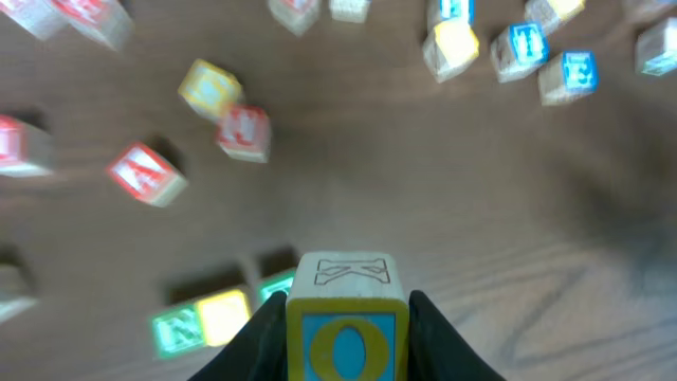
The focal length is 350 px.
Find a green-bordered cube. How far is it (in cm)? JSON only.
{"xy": [177, 327], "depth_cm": 22.1}
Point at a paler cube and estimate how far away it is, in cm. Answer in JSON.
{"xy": [567, 77], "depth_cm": 28.6}
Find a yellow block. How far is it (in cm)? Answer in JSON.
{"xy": [224, 312], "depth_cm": 22.6}
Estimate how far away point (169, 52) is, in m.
0.274
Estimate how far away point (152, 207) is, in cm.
25.7
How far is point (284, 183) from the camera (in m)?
0.273
